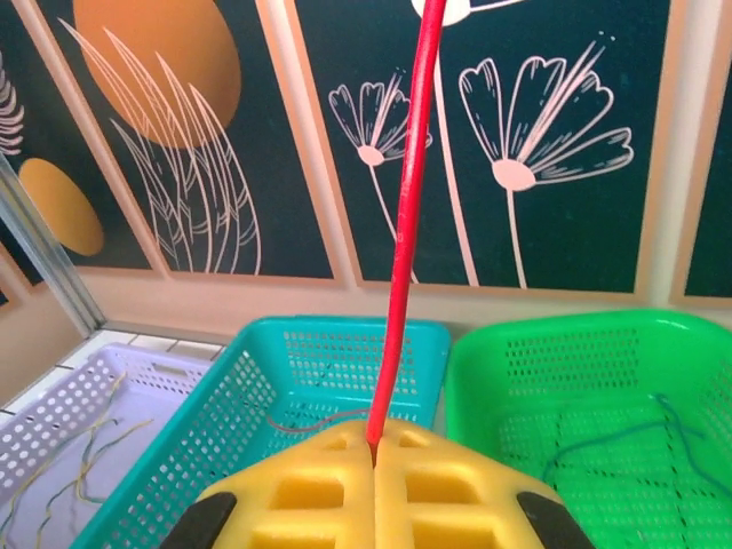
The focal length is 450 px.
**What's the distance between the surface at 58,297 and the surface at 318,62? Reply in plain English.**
The vector from the surface at 58,297 to the surface at 318,62 has a length of 71.5 centimetres.

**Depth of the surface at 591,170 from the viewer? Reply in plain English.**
Looking through the camera, the surface at 591,170 is about 41.1 centimetres away.

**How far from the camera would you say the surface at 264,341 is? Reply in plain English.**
Along the camera's viewing axis, the surface at 264,341 is 56.7 centimetres out.

